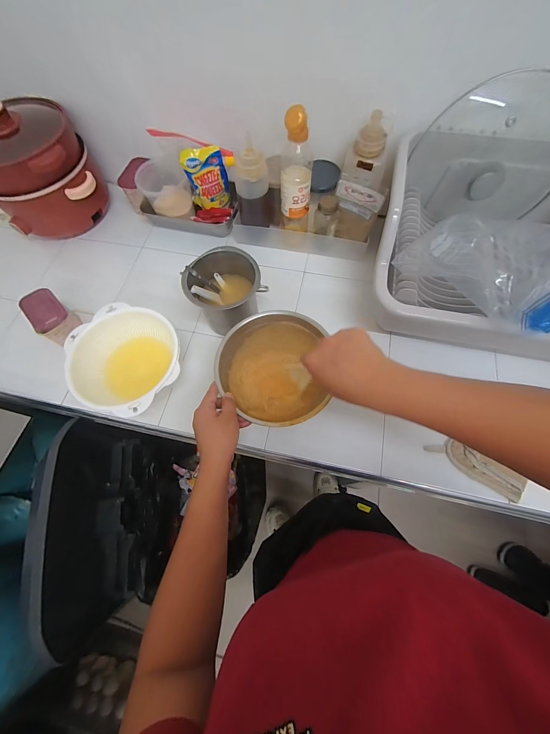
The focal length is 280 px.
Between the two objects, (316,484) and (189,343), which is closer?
(189,343)

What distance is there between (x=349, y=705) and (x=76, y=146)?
903 millimetres

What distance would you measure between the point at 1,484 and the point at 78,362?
32.1cm

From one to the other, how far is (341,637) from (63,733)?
1.245 meters

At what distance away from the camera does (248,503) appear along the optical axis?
756 millimetres

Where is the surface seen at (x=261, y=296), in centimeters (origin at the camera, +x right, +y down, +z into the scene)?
(-2.8, -15.1, 60.0)

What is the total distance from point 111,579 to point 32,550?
1.170 feet

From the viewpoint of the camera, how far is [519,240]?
54.5cm

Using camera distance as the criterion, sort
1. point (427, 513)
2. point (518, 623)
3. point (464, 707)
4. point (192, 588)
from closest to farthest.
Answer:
point (464, 707), point (518, 623), point (192, 588), point (427, 513)

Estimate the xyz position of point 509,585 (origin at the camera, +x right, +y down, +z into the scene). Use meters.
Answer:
(0.874, 0.814, 1.038)

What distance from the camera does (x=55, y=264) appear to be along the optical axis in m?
0.651

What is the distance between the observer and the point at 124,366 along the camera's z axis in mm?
526

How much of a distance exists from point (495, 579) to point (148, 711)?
136.1 cm

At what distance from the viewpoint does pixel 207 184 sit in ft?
1.968

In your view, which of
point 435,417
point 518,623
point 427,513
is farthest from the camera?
point 427,513

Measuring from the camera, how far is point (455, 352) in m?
0.598

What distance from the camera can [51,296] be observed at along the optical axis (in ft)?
1.702

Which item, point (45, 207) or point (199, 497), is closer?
point (199, 497)

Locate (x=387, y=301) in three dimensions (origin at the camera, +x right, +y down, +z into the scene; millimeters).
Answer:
(190, -111, 469)

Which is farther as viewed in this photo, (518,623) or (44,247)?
(44,247)

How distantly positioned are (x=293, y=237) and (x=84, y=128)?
51.7 centimetres

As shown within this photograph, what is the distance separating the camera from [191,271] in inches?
19.21

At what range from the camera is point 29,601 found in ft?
1.337
